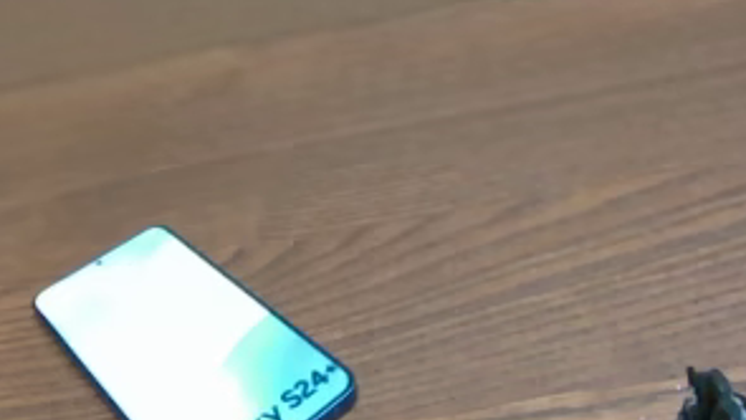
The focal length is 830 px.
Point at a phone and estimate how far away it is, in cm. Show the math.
Pixel: (223, 385)
Edges: (117, 412), (260, 298)
Size in pixels = √((260 − 117)² + (412 − 298)²) = 183 px
Physical size ≈ 7.5 cm
Depth = focal length × physical size / size in pixels = 830 × 7.5 / 183 = 34.0 cm
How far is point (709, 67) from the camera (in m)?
0.468
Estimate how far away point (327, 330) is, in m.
0.346
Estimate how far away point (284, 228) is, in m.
0.414
